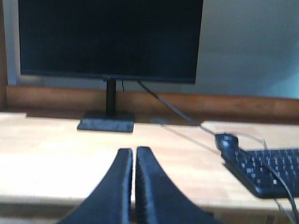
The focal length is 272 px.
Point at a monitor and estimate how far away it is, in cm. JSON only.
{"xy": [112, 25], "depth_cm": 79.9}
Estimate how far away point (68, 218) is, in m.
0.069
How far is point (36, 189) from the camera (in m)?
0.518
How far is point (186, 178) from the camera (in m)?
0.595
